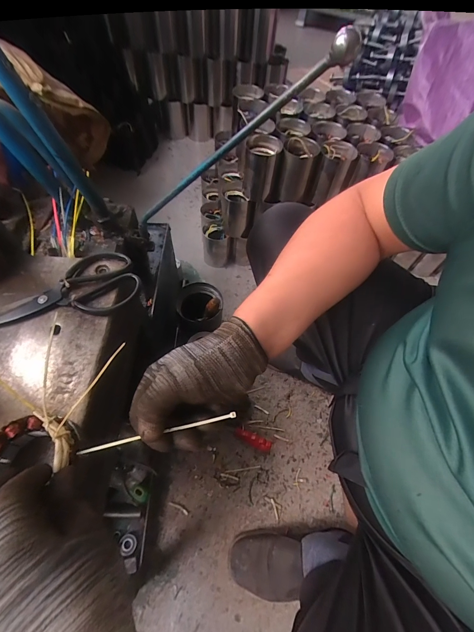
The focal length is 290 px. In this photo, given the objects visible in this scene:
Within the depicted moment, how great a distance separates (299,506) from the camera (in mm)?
659

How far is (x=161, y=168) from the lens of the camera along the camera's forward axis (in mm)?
1320

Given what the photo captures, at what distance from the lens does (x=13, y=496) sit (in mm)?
206

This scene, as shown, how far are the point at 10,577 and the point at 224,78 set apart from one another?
1721mm

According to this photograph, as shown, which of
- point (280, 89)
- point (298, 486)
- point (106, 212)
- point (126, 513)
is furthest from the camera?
point (280, 89)

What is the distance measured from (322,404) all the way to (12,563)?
2.335ft

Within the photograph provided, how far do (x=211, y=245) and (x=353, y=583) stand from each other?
0.829 meters

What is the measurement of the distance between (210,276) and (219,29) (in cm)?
100.9

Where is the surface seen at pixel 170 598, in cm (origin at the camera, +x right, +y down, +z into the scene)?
(-12.9, 55.1, 56.7)

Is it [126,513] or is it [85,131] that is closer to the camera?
[126,513]

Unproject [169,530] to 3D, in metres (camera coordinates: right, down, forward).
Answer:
(-0.145, 0.459, 0.622)

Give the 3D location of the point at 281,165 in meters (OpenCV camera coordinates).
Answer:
(0.111, -0.379, 0.730)

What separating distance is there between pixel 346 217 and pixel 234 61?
135.0 cm

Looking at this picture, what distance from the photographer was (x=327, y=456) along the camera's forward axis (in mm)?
717

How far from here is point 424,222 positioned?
10.80 inches

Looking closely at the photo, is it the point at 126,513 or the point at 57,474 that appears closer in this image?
the point at 57,474

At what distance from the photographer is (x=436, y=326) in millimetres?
258

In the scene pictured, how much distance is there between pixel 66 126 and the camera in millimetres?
856

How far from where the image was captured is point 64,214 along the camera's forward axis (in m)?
0.522

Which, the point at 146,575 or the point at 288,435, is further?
the point at 288,435

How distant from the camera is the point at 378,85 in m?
1.304

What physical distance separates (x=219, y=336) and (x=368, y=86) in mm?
1620

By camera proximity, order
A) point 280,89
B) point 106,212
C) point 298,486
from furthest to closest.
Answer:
point 280,89, point 298,486, point 106,212
